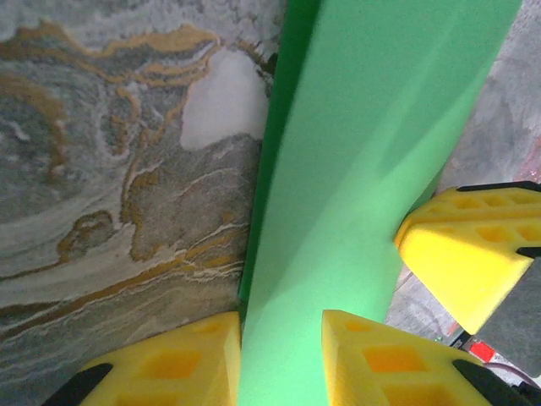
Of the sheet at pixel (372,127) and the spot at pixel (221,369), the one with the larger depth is the sheet at pixel (372,127).
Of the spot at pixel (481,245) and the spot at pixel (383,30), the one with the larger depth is the spot at pixel (481,245).
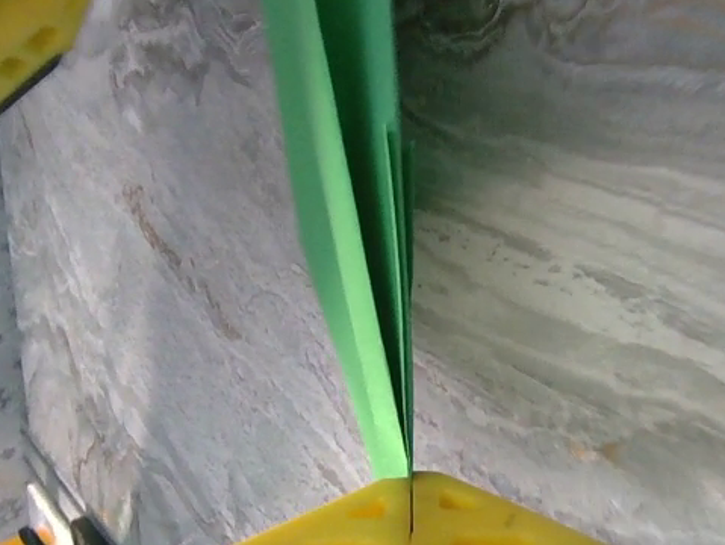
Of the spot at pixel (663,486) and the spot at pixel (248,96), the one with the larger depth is the spot at pixel (248,96).
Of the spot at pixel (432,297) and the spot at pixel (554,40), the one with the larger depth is the spot at pixel (432,297).
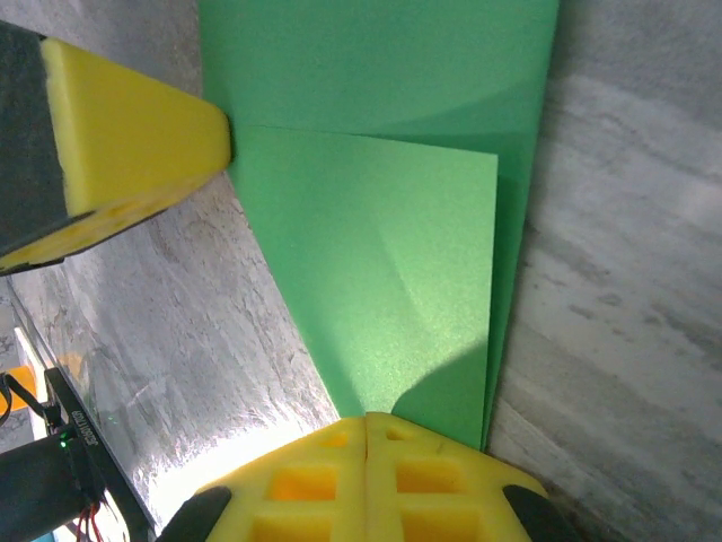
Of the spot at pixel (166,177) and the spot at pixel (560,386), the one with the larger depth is the spot at pixel (166,177).
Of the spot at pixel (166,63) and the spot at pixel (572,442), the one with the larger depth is the spot at pixel (166,63).
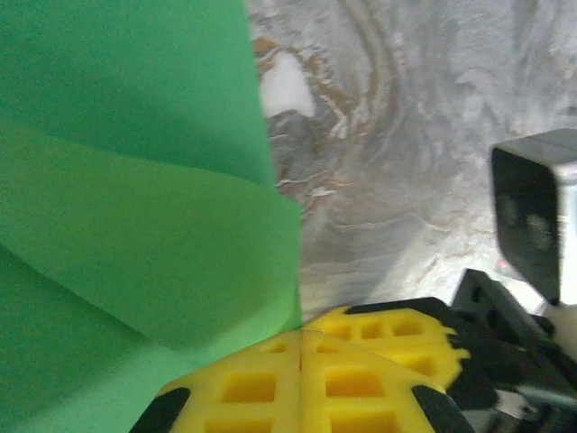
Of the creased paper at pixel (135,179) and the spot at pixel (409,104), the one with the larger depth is the spot at pixel (409,104).
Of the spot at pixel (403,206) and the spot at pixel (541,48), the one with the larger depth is the spot at pixel (541,48).
